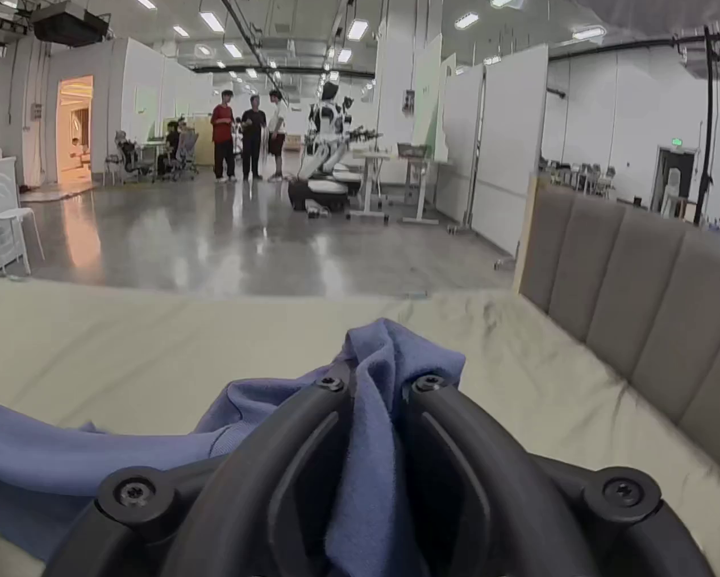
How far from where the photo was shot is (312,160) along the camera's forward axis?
3.560 m

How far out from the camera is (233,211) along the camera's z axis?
3.667 metres

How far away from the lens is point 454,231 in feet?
10.574

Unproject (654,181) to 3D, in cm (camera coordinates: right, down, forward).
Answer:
(831.7, -259.5, 621.0)

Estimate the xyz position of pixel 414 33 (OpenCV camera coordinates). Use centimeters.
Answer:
(95.0, -452.4, 451.0)

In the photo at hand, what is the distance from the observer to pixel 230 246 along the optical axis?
102.28 inches

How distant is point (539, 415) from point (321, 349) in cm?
43.2

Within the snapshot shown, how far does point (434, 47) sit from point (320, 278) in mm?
2904

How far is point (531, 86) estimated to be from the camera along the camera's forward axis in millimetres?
1887

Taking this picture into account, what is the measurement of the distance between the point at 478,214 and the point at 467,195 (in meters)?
0.265

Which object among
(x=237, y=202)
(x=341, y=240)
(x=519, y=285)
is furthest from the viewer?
(x=237, y=202)

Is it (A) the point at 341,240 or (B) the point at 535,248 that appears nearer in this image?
(B) the point at 535,248

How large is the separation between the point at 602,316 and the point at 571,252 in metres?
0.181

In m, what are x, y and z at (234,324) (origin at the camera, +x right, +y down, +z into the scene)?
(-0.287, 0.090, 0.717)

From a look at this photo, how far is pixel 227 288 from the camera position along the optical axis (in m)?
1.917

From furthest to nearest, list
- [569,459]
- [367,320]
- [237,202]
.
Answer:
[237,202] > [367,320] > [569,459]

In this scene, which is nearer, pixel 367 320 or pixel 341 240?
pixel 367 320

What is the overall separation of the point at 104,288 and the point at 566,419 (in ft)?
3.785

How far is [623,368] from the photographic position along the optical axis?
1.716ft

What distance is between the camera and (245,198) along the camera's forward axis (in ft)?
14.267

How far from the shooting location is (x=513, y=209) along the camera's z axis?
7.809 feet

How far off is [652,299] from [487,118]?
9.030ft

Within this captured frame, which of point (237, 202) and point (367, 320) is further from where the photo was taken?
point (237, 202)
